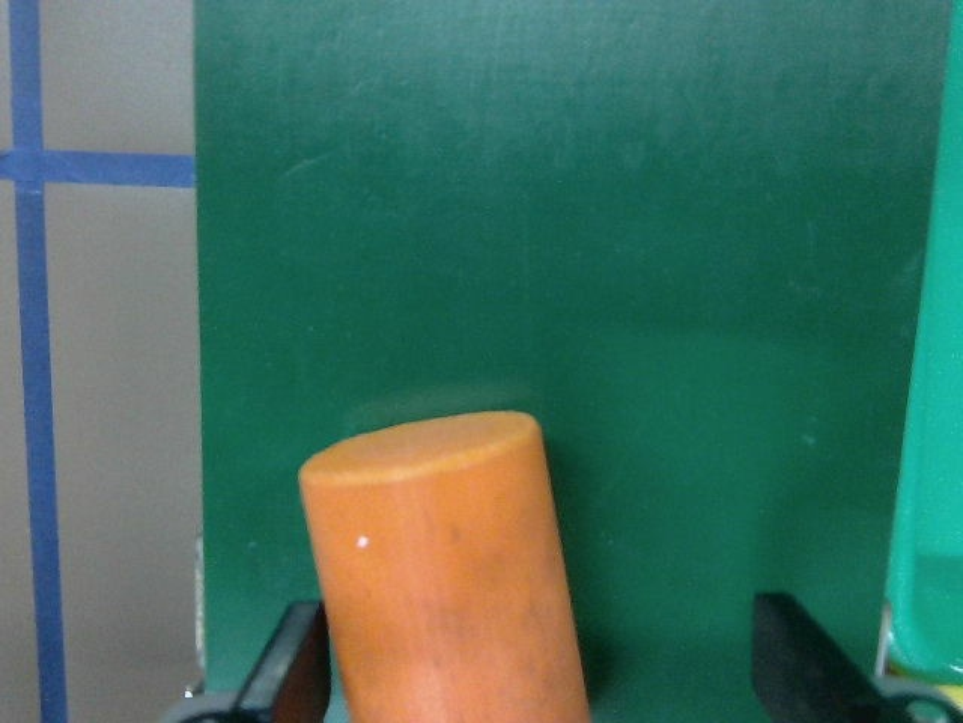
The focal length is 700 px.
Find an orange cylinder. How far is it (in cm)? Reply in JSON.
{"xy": [432, 526], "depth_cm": 11.7}
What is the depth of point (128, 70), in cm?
21.7
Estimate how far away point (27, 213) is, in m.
0.23
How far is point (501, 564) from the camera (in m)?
0.12
